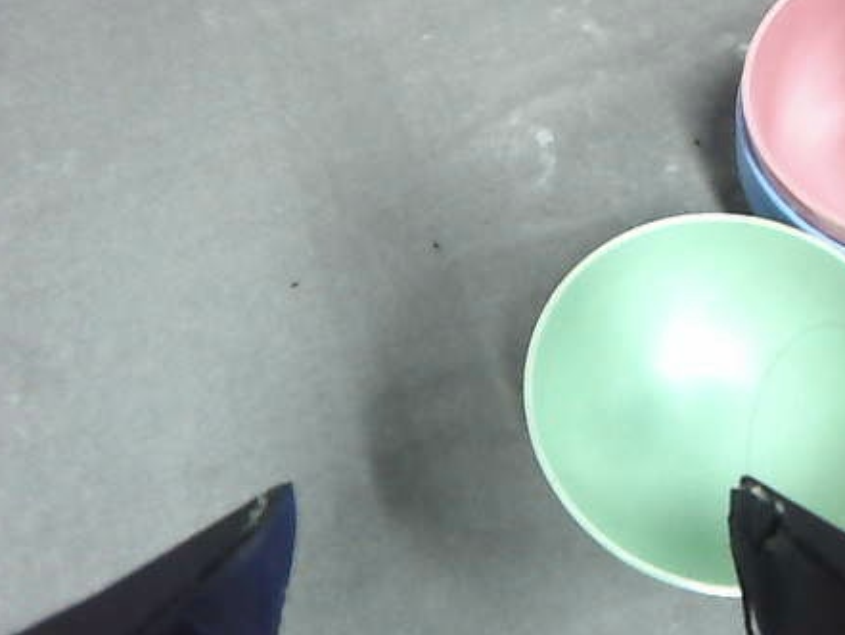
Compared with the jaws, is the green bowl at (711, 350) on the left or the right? right
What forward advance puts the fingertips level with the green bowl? 24.4 cm
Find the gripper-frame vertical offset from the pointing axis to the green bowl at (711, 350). down 7.0 cm
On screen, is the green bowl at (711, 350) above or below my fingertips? above
